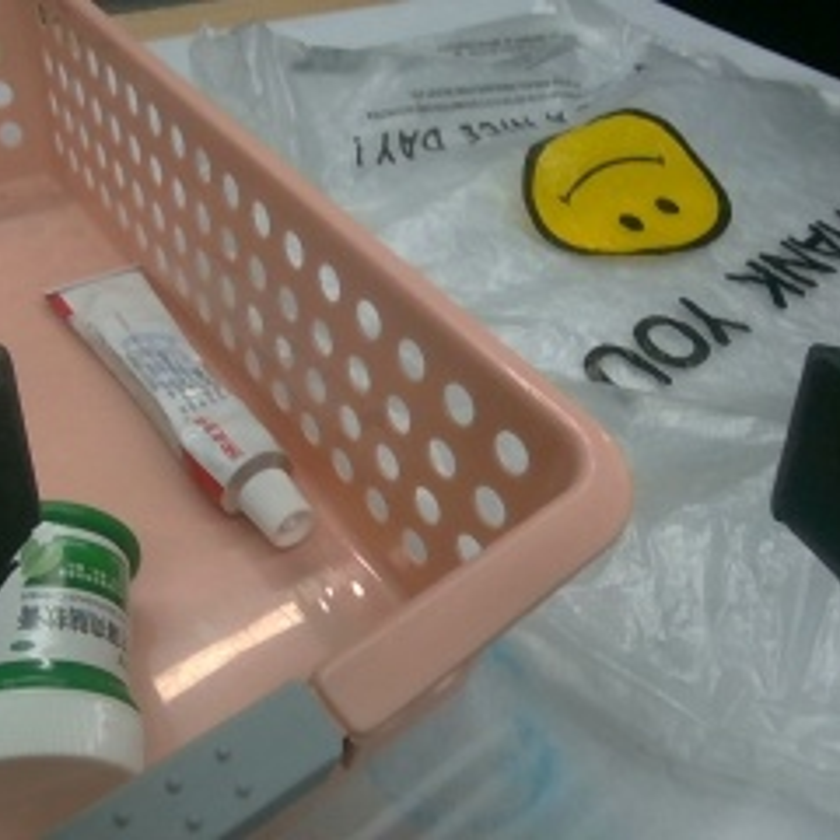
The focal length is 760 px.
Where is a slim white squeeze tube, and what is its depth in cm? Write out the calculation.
Location: (225, 446)
Endpoints: (160, 428), (217, 382)
Apparent size = √((217 − 160)² + (428 − 382)²) = 73 px
True size ≈ 2.1 cm
Depth = focal length × true size / apparent size = 760 × 2.1 / 73 = 21.9 cm
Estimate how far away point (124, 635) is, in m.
0.157
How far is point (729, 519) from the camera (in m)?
0.227
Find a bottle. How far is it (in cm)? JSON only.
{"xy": [26, 743], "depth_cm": 12.7}
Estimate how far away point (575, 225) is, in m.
0.331
